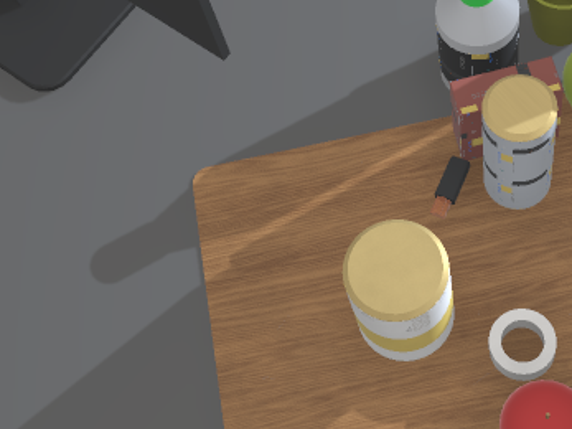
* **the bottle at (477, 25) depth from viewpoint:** 90.5 cm
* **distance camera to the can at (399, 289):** 83.3 cm
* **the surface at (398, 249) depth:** 84.4 cm
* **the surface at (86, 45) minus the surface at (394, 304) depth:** 23.8 cm
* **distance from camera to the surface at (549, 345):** 89.5 cm
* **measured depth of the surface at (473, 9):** 89.9 cm
